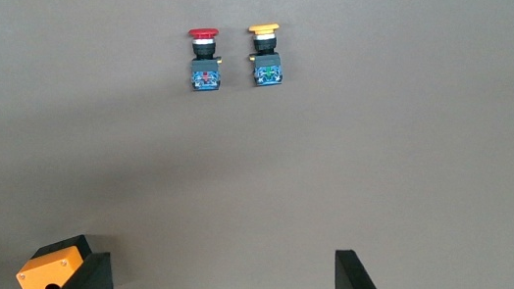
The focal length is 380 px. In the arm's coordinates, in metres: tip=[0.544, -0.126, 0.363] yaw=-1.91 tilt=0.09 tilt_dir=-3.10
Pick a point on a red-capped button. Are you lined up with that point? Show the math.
Red-capped button: pixel (197, 32)
Spot straight below the gripper: (228, 109)
Error right in the image ≈ -0.037 m
Error up in the image ≈ 0.104 m
Image right, in the arm's axes = (cos(yaw), sin(yaw)) = (cos(-1.91), sin(-1.91)) = (-0.333, -0.943)
Image up, in the arm's axes = (-sin(yaw), cos(yaw)) = (0.943, -0.333)
Move = error right · image right + error up · image up = -0.037 · (-0.333, -0.943) + 0.104 · (0.943, -0.333) = (0.110, 0.000) m
Goal = tip + move = (0.544, -0.126) + (0.110, 0.000) = (0.654, -0.126) m
Distance to move = √(0.110² + 0.000²) = 0.110 m
Lined up (within 0.02 m)? 0.110 ≥ 0.02, so no
